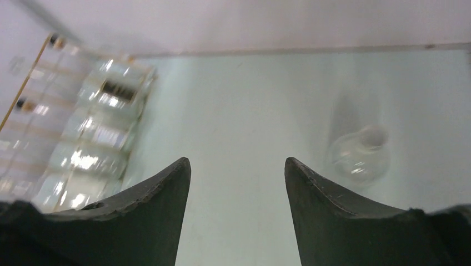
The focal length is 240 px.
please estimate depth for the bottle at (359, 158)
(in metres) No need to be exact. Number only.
0.52
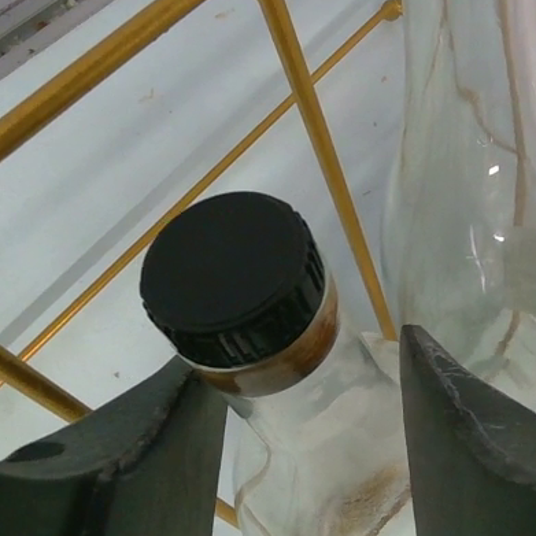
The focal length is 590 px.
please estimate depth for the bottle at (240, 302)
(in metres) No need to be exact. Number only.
0.09
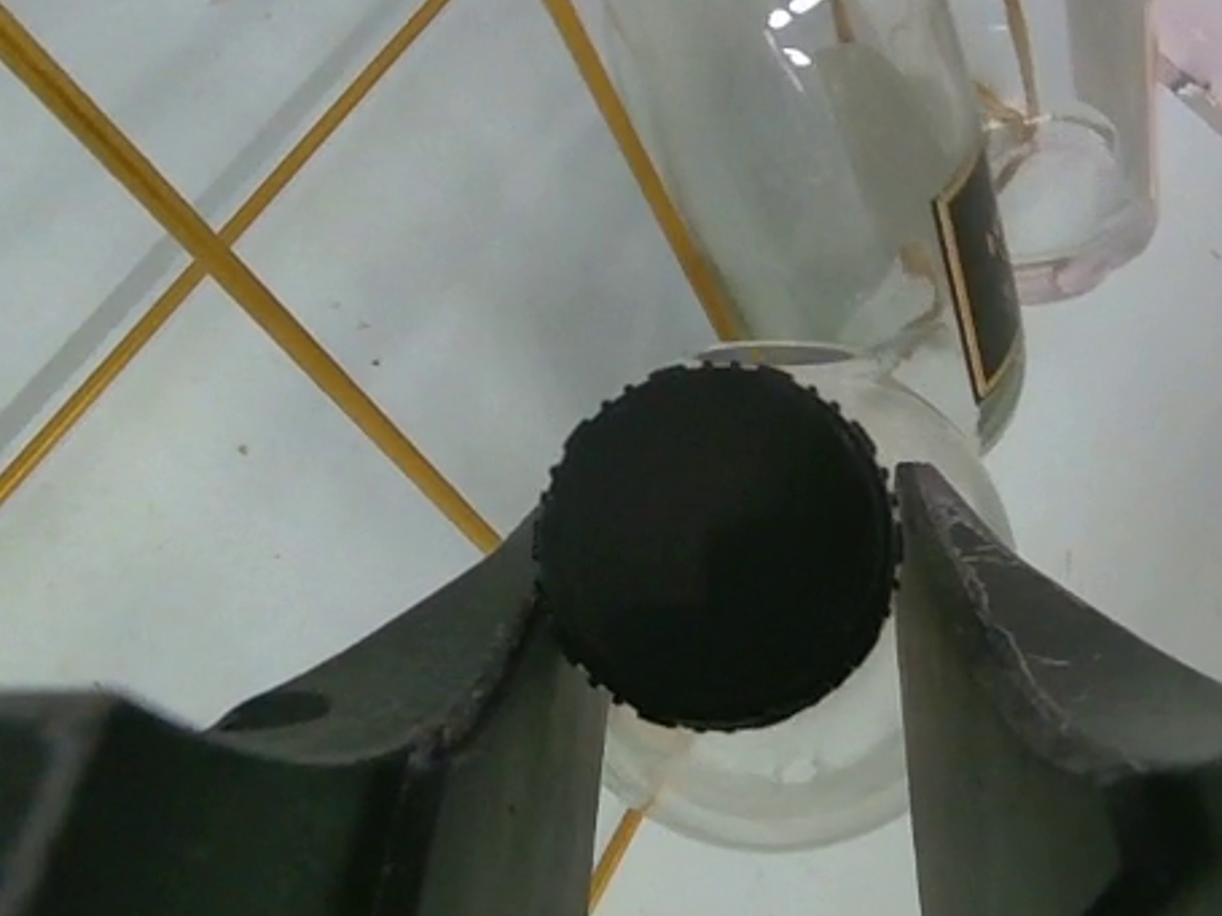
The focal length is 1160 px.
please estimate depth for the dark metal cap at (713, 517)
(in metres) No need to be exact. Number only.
0.10
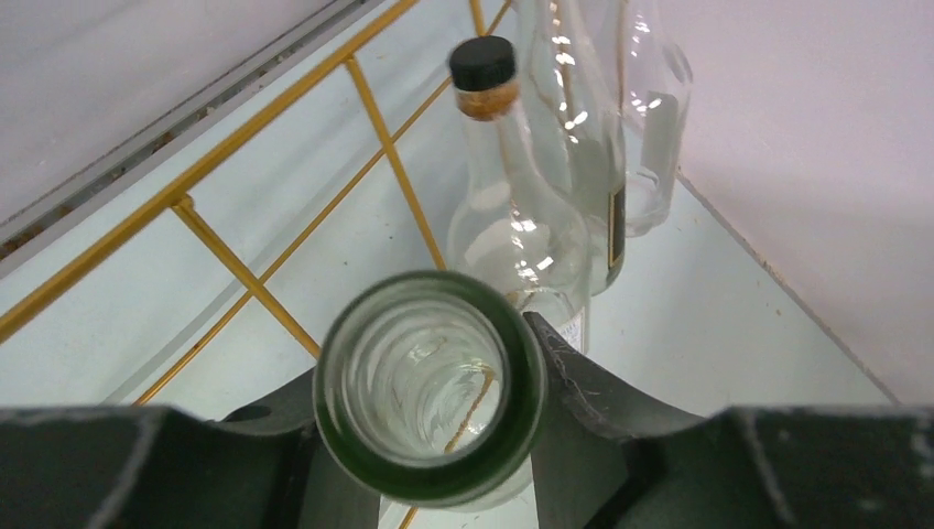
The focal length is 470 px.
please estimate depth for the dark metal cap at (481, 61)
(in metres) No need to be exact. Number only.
0.19
